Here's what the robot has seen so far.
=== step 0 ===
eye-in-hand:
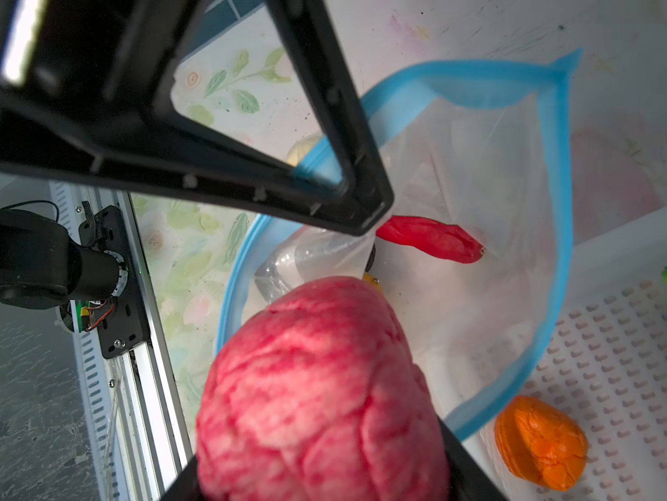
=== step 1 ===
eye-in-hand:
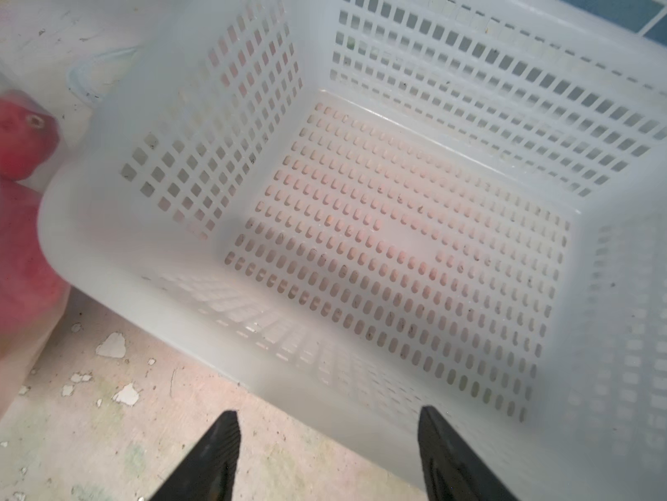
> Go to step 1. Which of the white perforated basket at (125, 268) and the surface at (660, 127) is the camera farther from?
The surface at (660, 127)
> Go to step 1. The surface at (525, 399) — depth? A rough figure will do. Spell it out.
Twenty-one centimetres
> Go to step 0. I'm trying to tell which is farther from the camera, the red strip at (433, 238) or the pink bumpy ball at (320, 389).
The red strip
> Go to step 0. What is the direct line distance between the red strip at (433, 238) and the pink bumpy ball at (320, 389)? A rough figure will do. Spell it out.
Seventeen centimetres
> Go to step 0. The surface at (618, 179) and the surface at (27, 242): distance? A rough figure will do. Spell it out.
Fifty-eight centimetres
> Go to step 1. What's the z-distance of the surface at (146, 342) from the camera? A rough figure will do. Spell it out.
Twenty centimetres
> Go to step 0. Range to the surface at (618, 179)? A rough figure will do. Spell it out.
Twenty-nine centimetres
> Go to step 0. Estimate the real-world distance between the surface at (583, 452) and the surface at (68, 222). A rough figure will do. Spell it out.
Sixty-eight centimetres
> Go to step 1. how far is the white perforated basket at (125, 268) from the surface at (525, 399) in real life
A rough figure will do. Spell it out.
Twenty-seven centimetres
